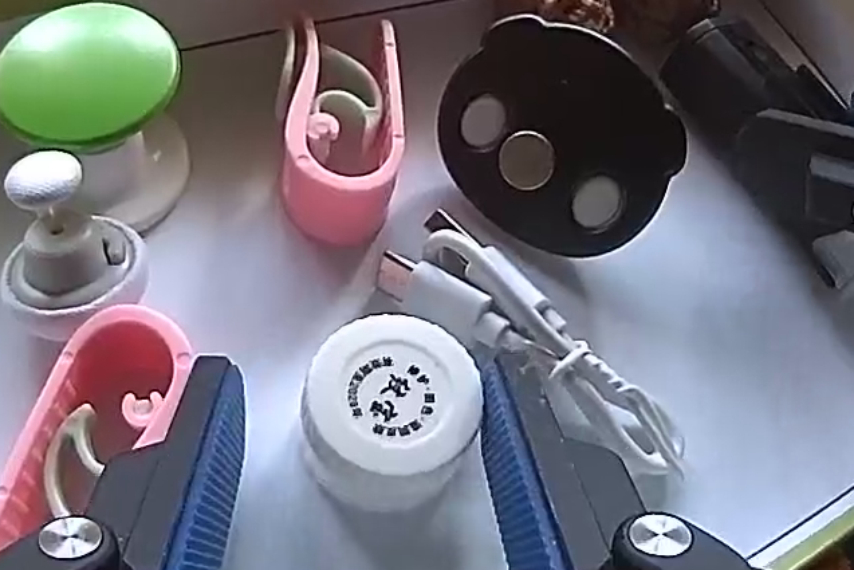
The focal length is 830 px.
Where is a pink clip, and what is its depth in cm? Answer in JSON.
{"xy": [342, 120], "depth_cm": 15.6}
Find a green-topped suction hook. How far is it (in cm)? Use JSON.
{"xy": [89, 77], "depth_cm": 13.4}
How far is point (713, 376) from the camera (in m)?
0.144
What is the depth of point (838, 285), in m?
0.155
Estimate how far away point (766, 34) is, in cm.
20.6
